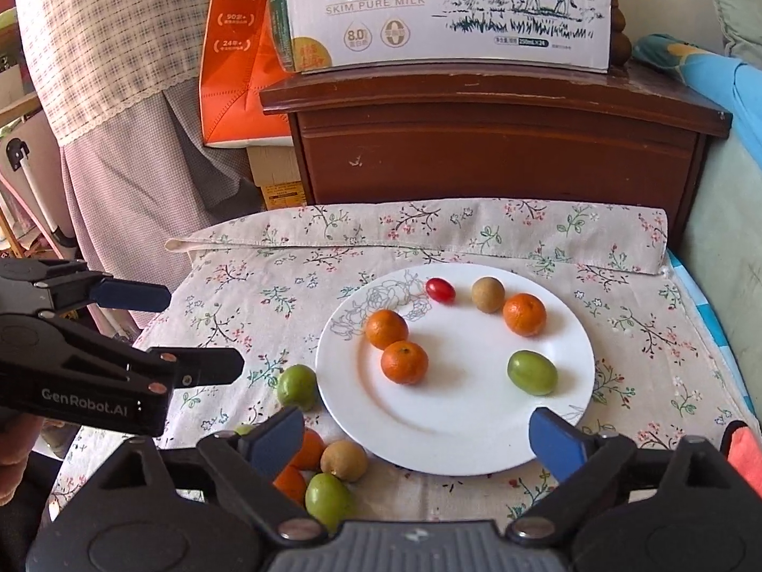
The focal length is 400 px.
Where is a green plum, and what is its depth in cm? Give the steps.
Position in the image: (533, 372)
Opposite edges: (508, 361), (556, 385)
Apparent size = √((556 - 508)² + (385 - 361)²) = 54 px
Physical size ≈ 3.6 cm
Depth = focal length · physical size / apparent size = 400 · 3.6 / 54 = 26.7 cm
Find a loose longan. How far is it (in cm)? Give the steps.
Position in the image: (344, 460)
Opposite edges: (324, 451), (367, 470)
Apparent size = √((367 - 324)² + (470 - 451)²) = 47 px
Physical size ≈ 2.7 cm
Depth = focal length · physical size / apparent size = 400 · 2.7 / 47 = 23.0 cm
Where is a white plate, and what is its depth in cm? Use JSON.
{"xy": [459, 440], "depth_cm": 23.7}
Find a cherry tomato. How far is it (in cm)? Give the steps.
Position in the image: (441, 289)
Opposite edges: (425, 283), (455, 298)
Apparent size = √((455 - 425)² + (298 - 283)²) = 34 px
Physical size ≈ 2.8 cm
Depth = focal length · physical size / apparent size = 400 · 2.8 / 34 = 32.9 cm
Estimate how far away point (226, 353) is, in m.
0.19
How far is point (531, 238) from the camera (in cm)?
38.5
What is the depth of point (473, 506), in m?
0.21
